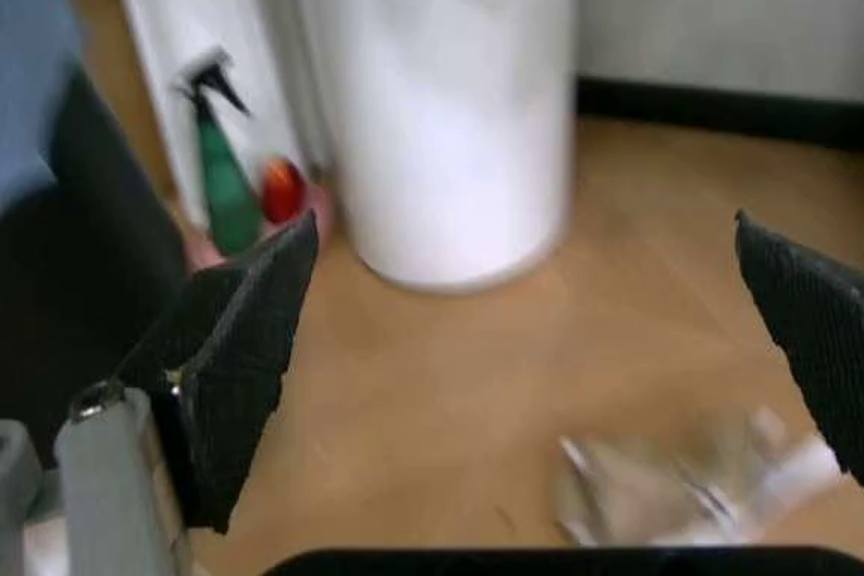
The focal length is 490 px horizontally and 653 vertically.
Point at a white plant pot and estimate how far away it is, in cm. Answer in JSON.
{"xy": [440, 18], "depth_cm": 50.7}
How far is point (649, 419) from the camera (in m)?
0.48
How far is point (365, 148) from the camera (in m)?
0.59
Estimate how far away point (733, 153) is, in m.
0.83
